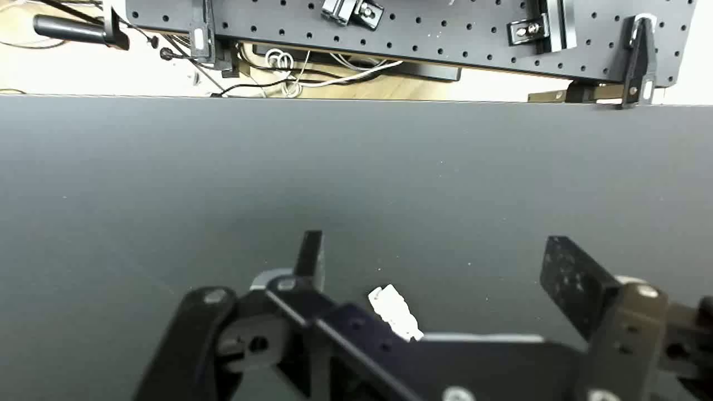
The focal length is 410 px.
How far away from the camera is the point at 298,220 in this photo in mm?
507

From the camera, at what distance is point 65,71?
1227mm

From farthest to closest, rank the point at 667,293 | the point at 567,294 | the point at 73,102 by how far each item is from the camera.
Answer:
1. the point at 667,293
2. the point at 73,102
3. the point at 567,294

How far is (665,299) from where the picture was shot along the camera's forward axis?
0.374ft

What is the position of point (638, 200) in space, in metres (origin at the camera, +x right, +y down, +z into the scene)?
(0.375, -0.003, 0.550)

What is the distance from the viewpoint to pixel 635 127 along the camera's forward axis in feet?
1.717

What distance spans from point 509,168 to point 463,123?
0.086m

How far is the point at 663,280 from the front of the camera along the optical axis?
1.927 ft

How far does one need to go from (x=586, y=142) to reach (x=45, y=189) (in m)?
0.651

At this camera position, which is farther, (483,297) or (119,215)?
(483,297)

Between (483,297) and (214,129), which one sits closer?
(214,129)

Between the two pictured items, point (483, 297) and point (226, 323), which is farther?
point (483, 297)

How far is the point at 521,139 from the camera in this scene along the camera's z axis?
0.511m

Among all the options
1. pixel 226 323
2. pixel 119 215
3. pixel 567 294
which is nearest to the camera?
pixel 226 323

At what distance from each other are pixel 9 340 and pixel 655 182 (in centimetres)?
85.2

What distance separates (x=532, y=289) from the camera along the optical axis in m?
0.566

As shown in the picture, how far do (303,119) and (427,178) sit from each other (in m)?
0.168

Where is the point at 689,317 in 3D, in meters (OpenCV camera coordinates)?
(0.091, 0.032, 0.113)

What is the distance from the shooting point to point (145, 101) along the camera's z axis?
0.452 m

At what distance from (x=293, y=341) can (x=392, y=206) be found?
405 millimetres

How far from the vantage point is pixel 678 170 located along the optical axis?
545 millimetres

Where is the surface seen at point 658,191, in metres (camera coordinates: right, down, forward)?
(0.403, -0.015, 0.550)

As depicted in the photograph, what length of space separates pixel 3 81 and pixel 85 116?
111.5cm
